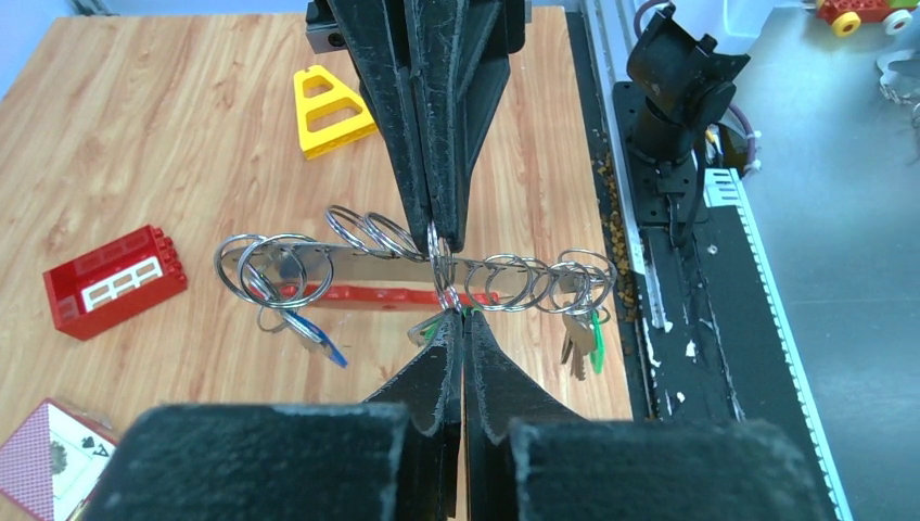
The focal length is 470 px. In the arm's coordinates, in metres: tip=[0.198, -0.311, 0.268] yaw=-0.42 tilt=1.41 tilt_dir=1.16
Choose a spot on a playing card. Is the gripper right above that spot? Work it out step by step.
Playing card: pixel (54, 456)
Going straight down, the gripper lands at: (483, 447)
Gap right in the picture ~ -0.327 m
Gap up in the picture ~ -0.013 m
Picture right, in the arm's axes = (cos(yaw), sin(yaw)) = (cos(-0.42), sin(-0.42)) = (0.913, -0.408)
Picture up, in the arm's axes = (-sin(yaw), cos(yaw)) = (0.408, 0.913)
Move = gap right * picture right + gap up * picture up = -0.327 * (0.913, -0.408) + (-0.013) * (0.408, 0.913) = (-0.304, 0.122) m
Target = tip + move = (0.198, -0.311) + (-0.304, 0.122) = (-0.106, -0.189) m
Length of the move = sqrt((-0.304)**2 + 0.122**2) = 0.328 m
Lined up (within 0.02 m)? 0.328 >= 0.02, so no
